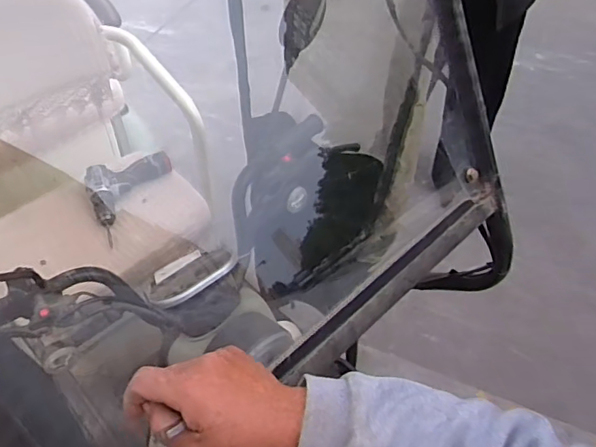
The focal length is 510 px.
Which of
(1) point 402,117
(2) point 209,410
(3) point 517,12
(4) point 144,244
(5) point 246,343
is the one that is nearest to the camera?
(2) point 209,410

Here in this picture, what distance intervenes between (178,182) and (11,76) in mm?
424

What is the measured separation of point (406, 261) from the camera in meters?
0.593

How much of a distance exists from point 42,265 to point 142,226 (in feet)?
0.745

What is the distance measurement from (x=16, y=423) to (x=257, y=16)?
2.451ft

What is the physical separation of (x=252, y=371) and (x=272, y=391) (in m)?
0.022

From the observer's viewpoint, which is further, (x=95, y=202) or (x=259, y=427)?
(x=95, y=202)

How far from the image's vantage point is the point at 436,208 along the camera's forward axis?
83.3 cm

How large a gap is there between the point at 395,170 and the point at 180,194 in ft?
2.113

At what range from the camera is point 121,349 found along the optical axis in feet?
4.064

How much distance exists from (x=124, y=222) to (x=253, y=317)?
1.666ft

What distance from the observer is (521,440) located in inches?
14.49

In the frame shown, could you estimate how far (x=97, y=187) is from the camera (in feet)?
3.965

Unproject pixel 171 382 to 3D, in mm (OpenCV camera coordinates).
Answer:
(-90, 113, 364)

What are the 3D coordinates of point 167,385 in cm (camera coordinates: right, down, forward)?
(-9.2, 11.5, 36.3)

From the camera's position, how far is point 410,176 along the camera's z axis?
83.9 centimetres

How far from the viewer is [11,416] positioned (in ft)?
1.162

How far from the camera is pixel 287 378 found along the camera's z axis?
0.504m

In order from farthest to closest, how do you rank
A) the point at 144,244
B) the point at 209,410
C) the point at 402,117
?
the point at 144,244 > the point at 402,117 > the point at 209,410

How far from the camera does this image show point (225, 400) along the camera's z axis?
0.362 meters

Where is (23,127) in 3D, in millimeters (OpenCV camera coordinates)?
(-653, -228, 1220)

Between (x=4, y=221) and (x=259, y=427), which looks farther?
(x=4, y=221)

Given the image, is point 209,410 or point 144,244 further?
point 144,244
